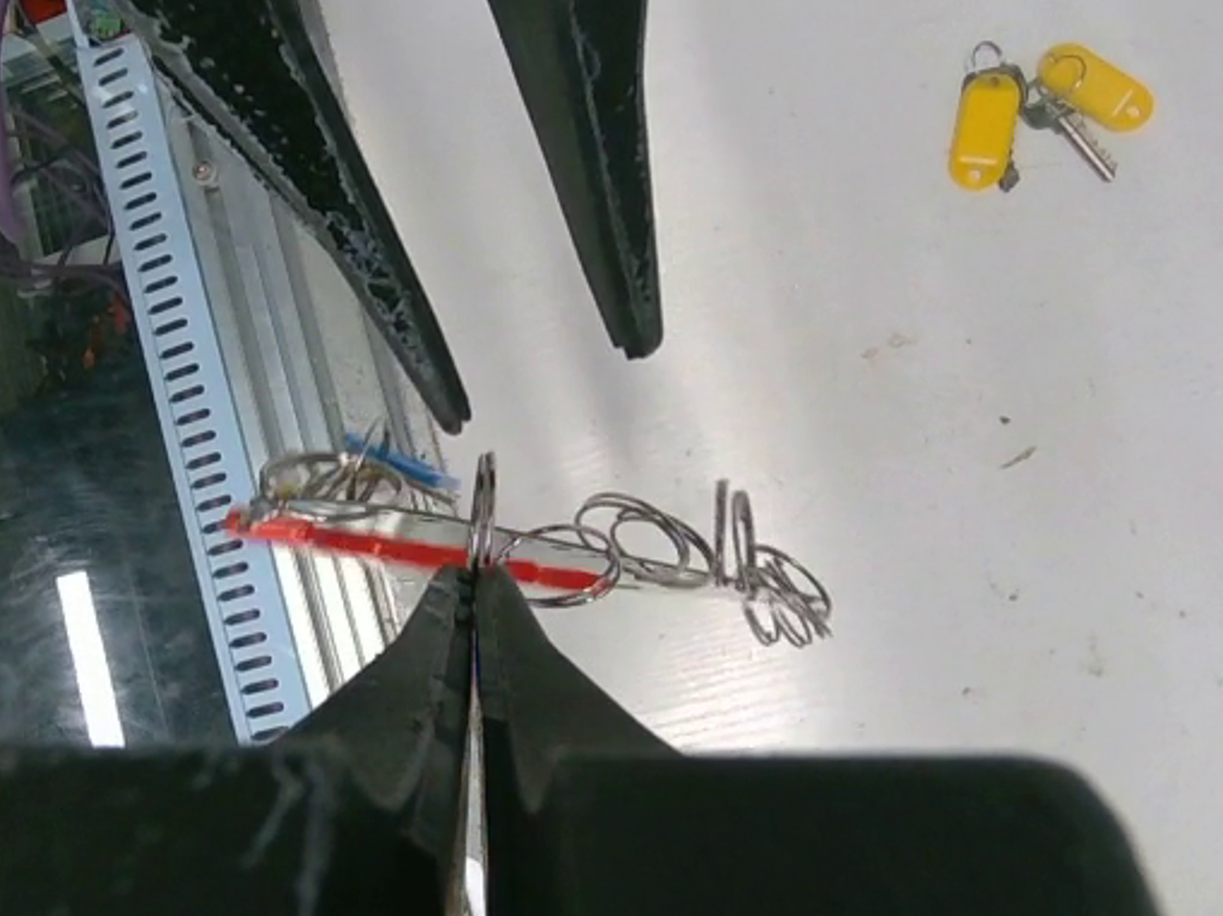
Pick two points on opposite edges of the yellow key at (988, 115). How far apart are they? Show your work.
Actual size: about 5.0 cm
Opposite edges: (978, 187), (995, 68)
Apparent size = sqrt((995 - 978)^2 + (187 - 68)^2) = 120 px
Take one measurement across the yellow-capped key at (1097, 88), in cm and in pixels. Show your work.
Actual size: about 4.8 cm
Opposite edges: (1046, 56), (1145, 119)
Apparent size = sqrt((1145 - 1046)^2 + (119 - 56)^2) = 117 px
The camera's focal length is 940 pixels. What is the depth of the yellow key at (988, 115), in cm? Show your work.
Distance from the camera = focal length * actual size / apparent size = 940 * 5.0 / 120 = 39.2 cm
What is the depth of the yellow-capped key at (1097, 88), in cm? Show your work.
Distance from the camera = focal length * actual size / apparent size = 940 * 4.8 / 117 = 38.6 cm
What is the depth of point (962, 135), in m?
0.389
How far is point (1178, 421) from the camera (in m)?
0.374
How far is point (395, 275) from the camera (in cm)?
11.7
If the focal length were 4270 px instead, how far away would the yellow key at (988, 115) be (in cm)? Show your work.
Distance from the camera = focal length * actual size / apparent size = 4270 * 5.0 / 120 = 177.9 cm
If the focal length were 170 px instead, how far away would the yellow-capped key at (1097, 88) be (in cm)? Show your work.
Distance from the camera = focal length * actual size / apparent size = 170 * 4.8 / 117 = 7.0 cm
